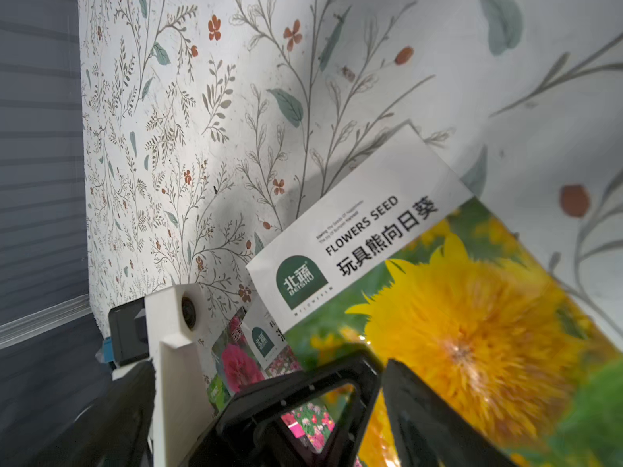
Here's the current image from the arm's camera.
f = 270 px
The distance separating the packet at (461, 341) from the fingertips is 9 centimetres.
